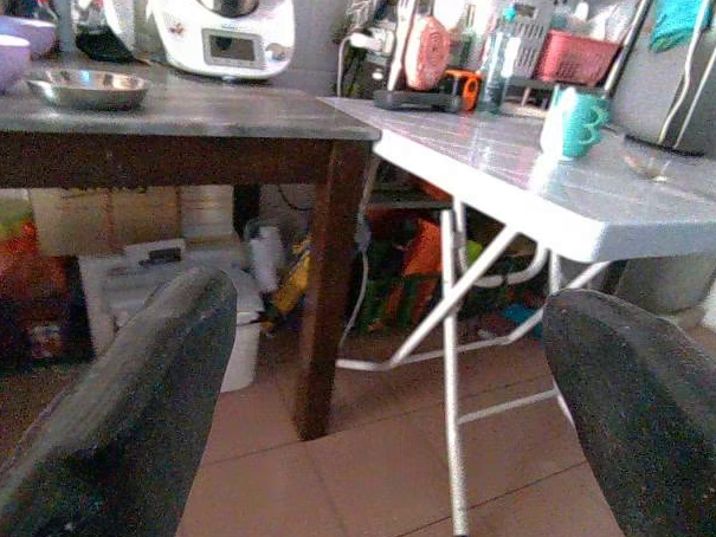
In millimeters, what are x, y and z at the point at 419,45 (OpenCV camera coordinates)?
(131, -476, 1016)

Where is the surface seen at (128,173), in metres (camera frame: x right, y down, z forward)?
(-0.316, -0.131, 0.656)

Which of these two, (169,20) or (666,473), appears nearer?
(666,473)

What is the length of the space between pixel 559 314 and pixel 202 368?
6.9cm

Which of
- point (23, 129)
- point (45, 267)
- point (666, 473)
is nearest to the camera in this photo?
point (666, 473)

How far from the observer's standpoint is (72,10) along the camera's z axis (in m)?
1.04

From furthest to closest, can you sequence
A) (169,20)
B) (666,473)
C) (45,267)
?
(45,267), (169,20), (666,473)

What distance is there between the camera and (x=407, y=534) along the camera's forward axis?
93.0 cm

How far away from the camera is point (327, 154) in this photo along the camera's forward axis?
757mm

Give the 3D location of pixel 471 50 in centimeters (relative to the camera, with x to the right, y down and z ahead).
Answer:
(27.7, -53.3, 116.1)

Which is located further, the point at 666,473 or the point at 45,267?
the point at 45,267

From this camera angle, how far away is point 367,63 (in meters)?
1.19

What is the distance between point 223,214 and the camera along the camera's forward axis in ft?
4.10

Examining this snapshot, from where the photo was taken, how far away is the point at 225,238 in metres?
1.28

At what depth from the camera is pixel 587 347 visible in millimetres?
86

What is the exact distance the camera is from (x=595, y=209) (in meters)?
0.51

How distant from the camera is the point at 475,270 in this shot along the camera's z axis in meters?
0.85

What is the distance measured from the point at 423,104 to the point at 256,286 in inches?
22.48

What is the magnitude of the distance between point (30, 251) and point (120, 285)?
228 millimetres

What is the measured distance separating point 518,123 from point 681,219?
1.928 ft

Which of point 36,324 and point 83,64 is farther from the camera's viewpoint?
point 36,324

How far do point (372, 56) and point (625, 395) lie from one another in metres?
1.23

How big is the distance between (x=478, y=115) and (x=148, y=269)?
0.85m
